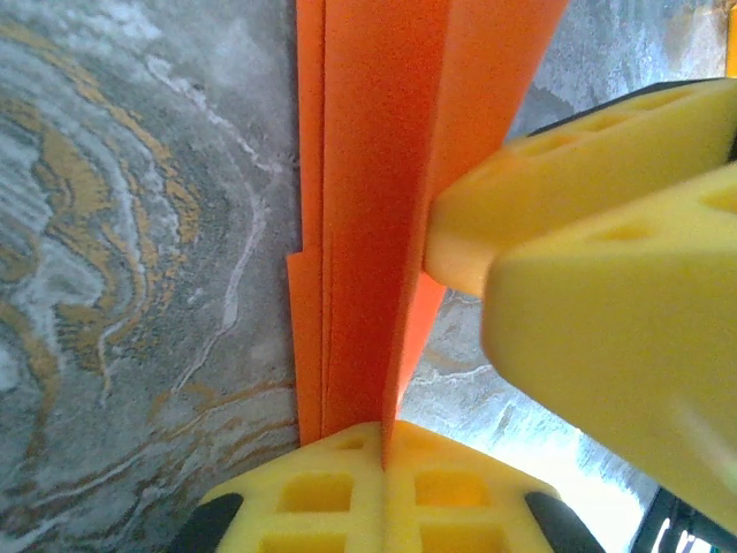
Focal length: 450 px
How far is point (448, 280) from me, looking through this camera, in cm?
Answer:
It's about 8 centimeters away.
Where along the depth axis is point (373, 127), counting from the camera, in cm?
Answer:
I'd say 8 centimeters.
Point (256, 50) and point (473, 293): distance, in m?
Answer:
~0.05 meters
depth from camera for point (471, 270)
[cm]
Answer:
It's roughly 8 centimeters from the lens.
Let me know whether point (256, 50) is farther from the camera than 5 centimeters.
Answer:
Yes
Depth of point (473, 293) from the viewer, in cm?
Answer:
8 centimeters or so.
